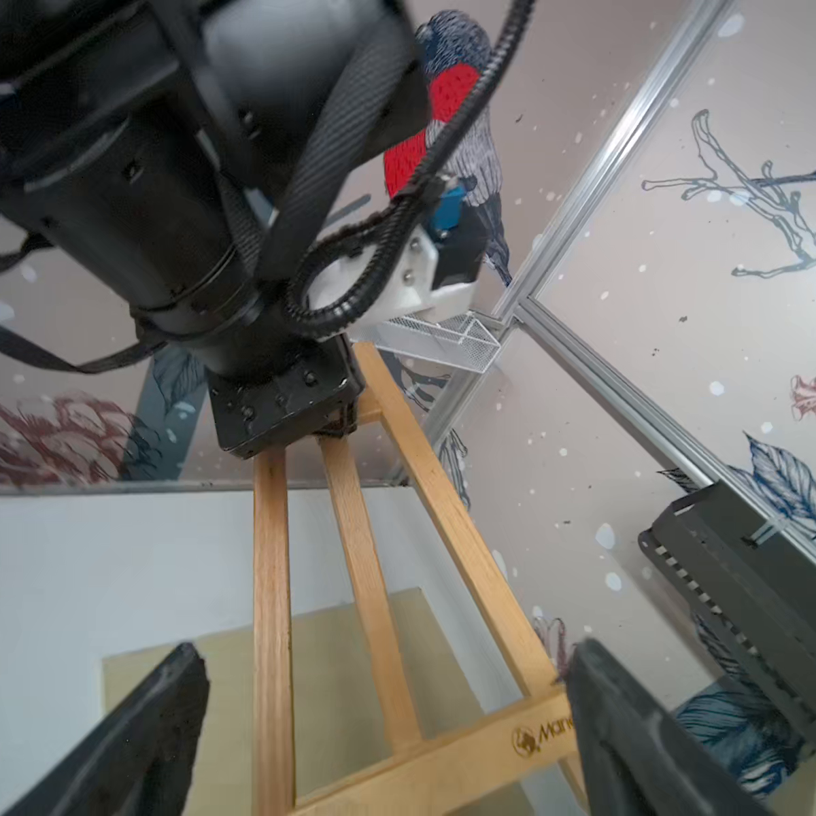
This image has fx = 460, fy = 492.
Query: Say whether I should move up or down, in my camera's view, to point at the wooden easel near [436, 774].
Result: Down.
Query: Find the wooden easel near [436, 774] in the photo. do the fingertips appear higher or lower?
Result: Higher.
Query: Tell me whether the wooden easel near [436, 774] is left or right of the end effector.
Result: Right.
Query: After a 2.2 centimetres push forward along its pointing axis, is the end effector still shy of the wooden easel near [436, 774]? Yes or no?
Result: Yes.
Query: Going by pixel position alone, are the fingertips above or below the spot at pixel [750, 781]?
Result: Above.
